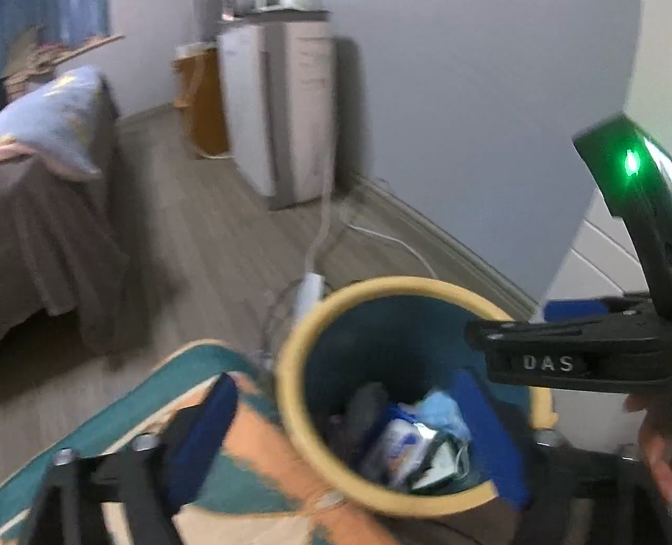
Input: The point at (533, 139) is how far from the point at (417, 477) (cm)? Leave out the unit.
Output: 59.2
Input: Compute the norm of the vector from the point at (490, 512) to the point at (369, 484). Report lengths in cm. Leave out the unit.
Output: 35.3
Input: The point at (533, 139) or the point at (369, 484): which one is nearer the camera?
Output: point at (369, 484)
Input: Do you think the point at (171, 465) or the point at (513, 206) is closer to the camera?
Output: point at (171, 465)
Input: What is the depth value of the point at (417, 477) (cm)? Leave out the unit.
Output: 36.9
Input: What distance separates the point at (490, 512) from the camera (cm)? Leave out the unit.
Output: 36.2
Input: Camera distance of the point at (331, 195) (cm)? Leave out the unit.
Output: 105.2
